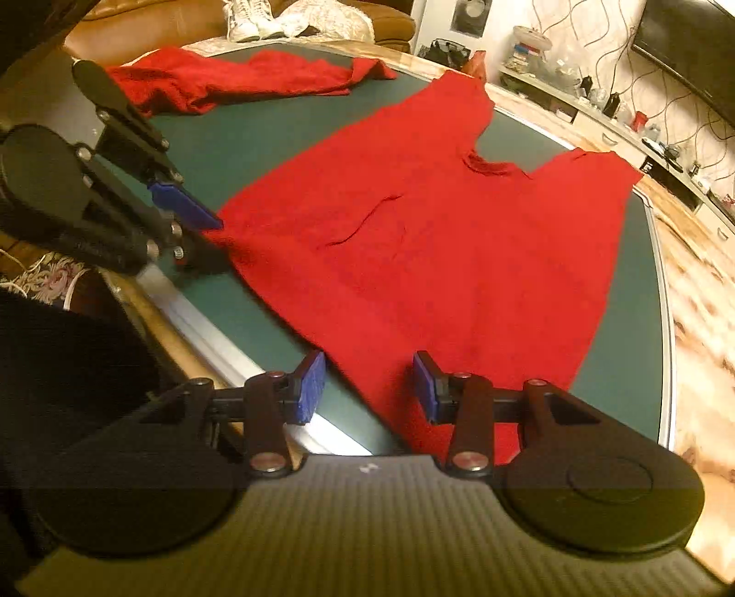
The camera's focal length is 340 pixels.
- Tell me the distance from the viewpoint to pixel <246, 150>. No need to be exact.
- It's roughly 12in from the lens.
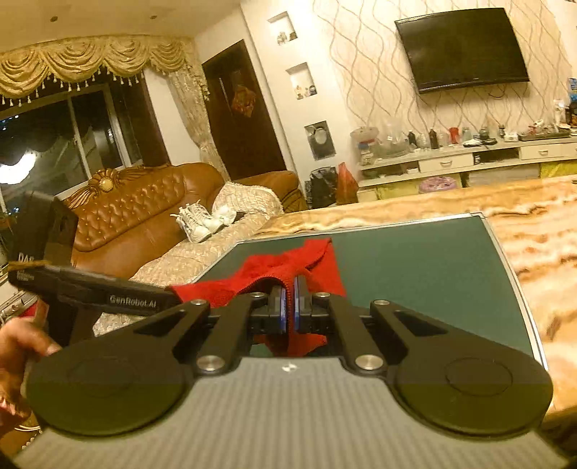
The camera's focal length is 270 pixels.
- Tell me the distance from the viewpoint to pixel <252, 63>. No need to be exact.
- It's roughly 96in from the lens.
